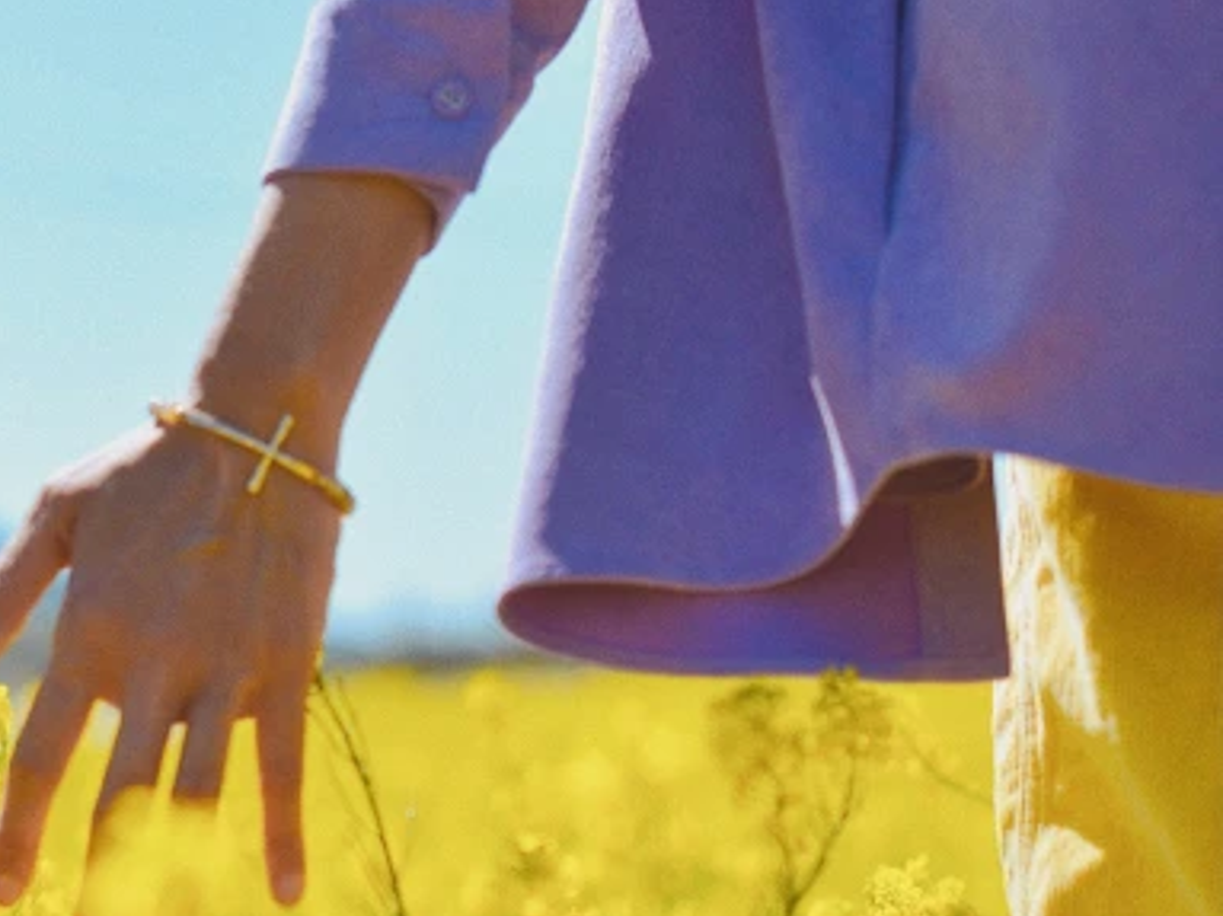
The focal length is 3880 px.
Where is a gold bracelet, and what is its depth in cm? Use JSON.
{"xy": [260, 451], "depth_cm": 120.5}
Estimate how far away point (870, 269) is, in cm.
125.2
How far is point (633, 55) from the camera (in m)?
1.363
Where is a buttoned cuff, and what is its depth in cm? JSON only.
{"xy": [397, 90], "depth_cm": 126.2}
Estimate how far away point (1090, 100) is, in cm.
118.6
